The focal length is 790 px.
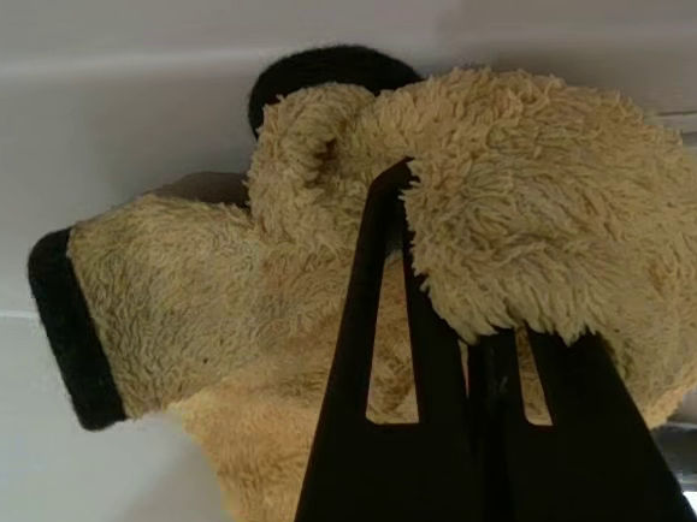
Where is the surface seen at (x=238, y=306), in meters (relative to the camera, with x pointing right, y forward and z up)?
(-0.023, 0.164, -0.009)

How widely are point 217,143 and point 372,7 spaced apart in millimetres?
48

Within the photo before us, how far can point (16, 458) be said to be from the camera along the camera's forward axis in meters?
0.247

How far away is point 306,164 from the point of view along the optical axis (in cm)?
15.8

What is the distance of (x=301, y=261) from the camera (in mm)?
163

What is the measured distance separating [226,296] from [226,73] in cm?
5.1

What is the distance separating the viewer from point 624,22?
0.529ft

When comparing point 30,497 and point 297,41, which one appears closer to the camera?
point 297,41

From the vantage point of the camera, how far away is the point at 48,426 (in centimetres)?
24.9

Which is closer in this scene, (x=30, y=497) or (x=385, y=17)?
(x=385, y=17)

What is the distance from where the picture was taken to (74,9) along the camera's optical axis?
0.174 m

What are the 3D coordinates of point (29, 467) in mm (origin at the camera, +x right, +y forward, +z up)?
(-98, 247, -63)

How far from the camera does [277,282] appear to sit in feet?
0.538

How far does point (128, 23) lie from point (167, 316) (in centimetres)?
6.6

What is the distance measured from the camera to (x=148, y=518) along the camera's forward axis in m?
0.246

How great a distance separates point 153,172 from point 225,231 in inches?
1.44

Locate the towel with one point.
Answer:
[543, 224]
